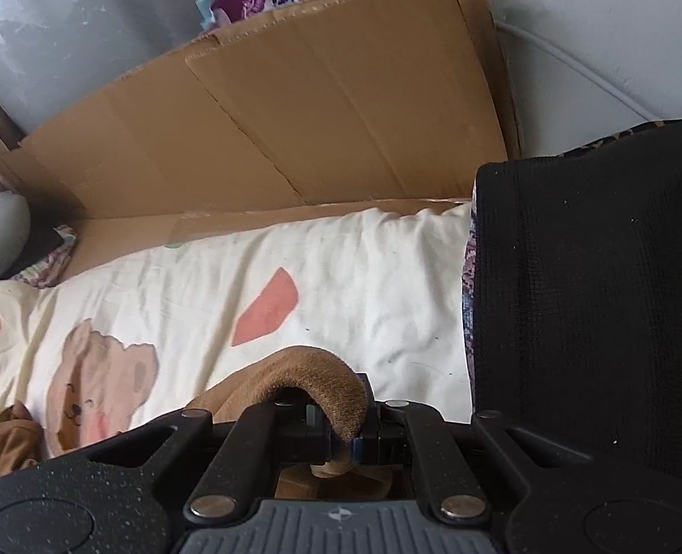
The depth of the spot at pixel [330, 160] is 388 mm.
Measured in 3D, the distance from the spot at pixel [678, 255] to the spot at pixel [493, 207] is 101 mm.
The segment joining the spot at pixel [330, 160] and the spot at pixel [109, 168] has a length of 380 mm.
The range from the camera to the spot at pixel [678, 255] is 152 mm.
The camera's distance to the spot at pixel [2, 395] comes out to 475 mm.
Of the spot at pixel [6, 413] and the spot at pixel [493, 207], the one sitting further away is the spot at pixel [6, 413].
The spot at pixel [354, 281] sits 355 mm from the camera.
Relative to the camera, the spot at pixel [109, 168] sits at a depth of 557 mm.
